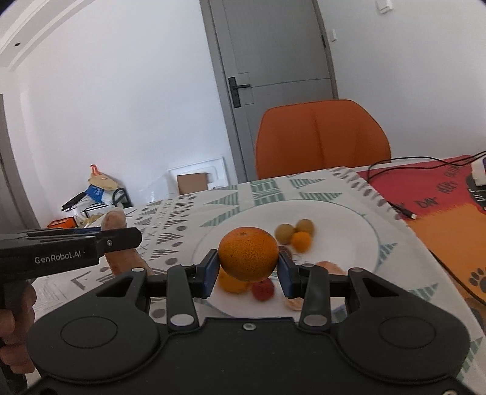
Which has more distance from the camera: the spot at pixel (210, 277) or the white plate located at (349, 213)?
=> The white plate located at (349, 213).
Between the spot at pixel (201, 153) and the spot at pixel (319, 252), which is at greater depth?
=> The more distant is the spot at pixel (201, 153).
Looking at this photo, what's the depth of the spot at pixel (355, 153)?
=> Approximately 70.4 cm.
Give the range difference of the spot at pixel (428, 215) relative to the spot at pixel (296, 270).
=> It's 17.3 cm deeper.
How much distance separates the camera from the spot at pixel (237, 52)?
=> It's about 136.7 cm away.
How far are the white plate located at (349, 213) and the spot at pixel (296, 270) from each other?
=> 19.2 cm
